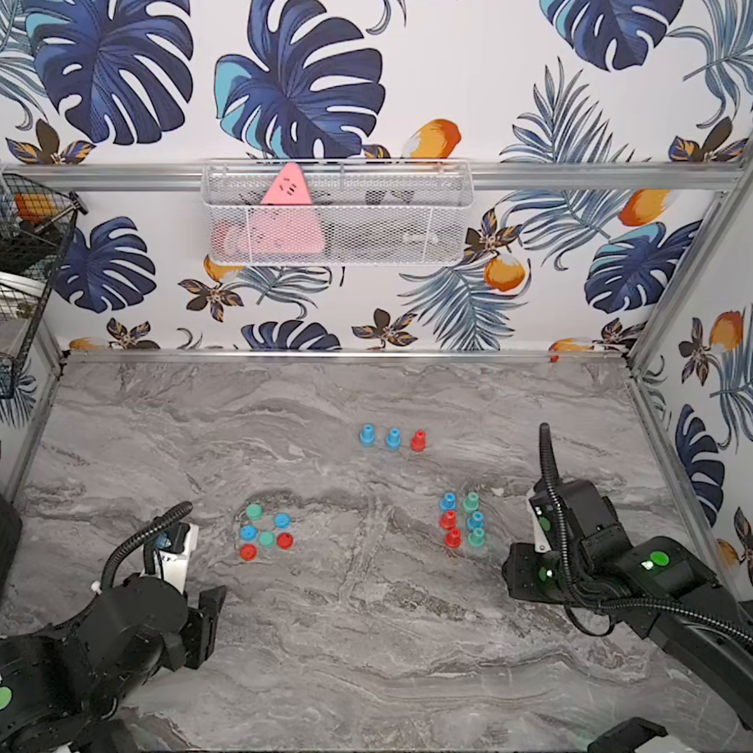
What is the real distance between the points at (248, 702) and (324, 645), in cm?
13.0
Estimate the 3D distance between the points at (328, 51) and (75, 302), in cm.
66.1
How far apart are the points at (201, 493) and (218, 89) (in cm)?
61.7
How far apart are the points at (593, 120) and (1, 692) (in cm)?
101.6
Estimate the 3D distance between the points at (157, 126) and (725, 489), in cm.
107.2
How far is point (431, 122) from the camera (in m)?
0.91
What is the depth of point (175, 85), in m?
0.86
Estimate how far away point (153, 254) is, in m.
1.10
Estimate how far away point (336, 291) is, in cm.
116.6
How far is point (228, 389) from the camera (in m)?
1.20
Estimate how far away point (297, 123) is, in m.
0.91
